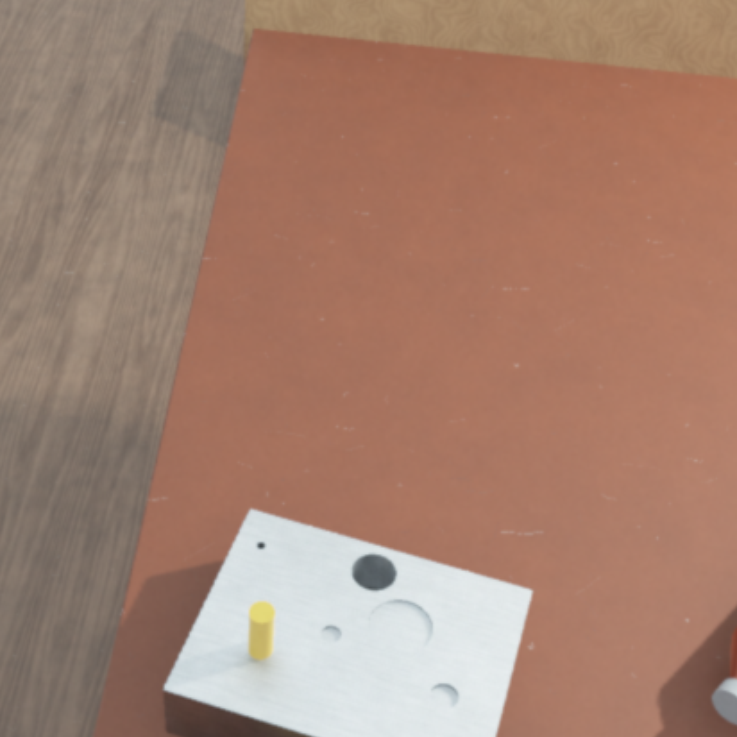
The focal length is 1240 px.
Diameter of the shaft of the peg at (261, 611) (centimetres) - 1.7 centimetres
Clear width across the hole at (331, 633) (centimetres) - 1.4 centimetres
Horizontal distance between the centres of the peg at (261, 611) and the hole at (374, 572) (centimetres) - 10.3 centimetres
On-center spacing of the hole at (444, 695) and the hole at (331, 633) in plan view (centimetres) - 8.9 centimetres
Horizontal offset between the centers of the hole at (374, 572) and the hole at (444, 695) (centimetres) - 11.0 centimetres
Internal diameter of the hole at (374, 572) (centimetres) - 3.3 centimetres
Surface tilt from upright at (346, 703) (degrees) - 90°
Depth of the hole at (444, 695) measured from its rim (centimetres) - 0.4 centimetres
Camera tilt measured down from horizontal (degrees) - 44°
